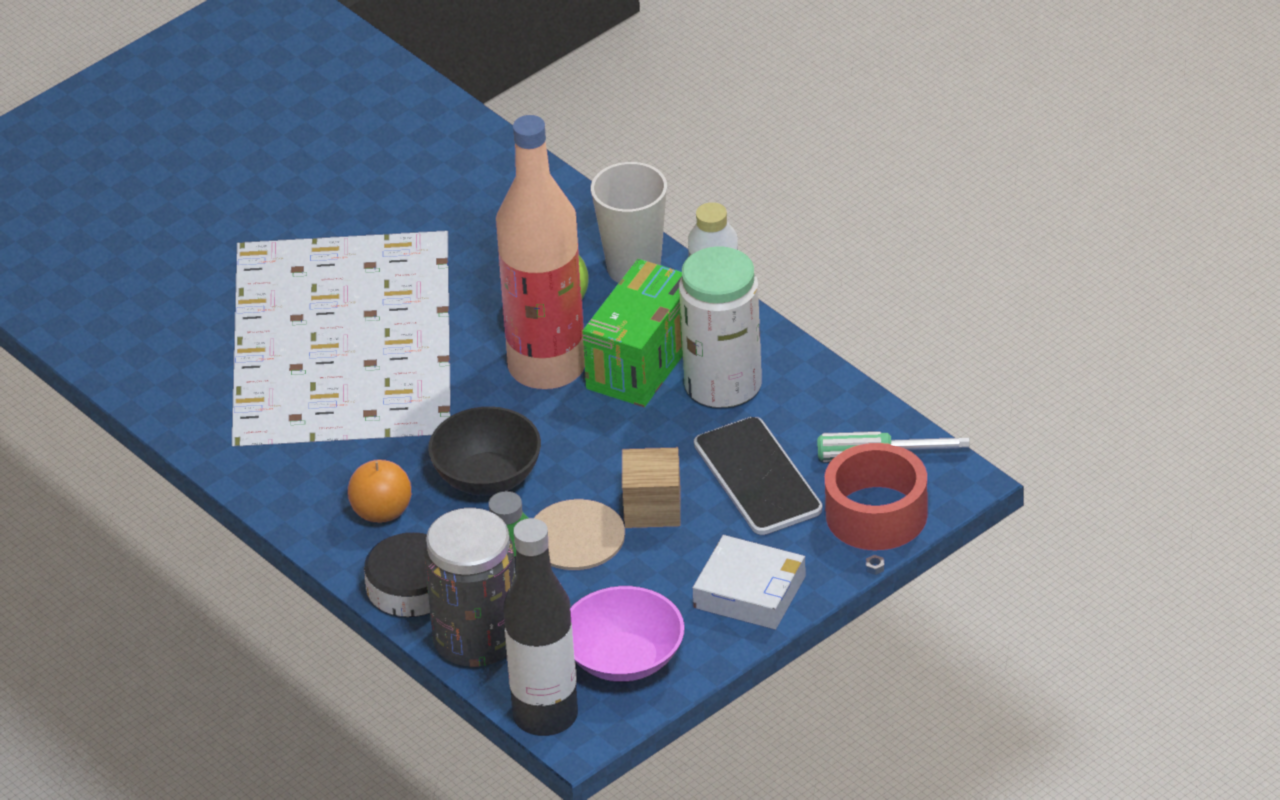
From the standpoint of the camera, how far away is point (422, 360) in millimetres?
5505

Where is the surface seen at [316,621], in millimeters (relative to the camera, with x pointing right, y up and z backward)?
(-351, -241, -6135)

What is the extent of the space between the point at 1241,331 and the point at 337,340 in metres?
1.317

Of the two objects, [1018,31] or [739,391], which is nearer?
[739,391]

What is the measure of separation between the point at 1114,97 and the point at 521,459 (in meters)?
1.563

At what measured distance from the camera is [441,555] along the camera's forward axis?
16.767ft

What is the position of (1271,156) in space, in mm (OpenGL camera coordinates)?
(742, 286, -6634)

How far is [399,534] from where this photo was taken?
5277 mm

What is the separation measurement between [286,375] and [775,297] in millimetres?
1115

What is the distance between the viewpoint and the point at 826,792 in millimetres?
5915

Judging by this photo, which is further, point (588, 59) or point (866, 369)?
point (588, 59)

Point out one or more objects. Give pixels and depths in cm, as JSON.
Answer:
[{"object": "cup", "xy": [630, 214], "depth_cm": 549.6}, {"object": "nut", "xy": [875, 561], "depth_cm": 526.7}]

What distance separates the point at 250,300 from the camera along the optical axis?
18.311 feet

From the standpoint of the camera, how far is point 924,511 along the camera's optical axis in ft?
17.360

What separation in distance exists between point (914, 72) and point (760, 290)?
0.429 m

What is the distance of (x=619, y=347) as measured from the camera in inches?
212.68

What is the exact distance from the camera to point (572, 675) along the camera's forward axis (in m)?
5.099

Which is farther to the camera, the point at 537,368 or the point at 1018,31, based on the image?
the point at 1018,31
